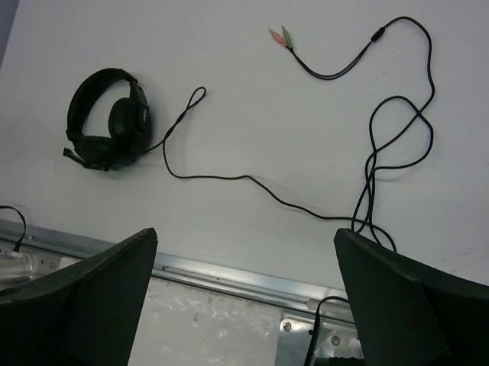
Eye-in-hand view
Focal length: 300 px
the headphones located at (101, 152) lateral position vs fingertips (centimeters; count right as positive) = -23
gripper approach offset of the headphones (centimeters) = 28
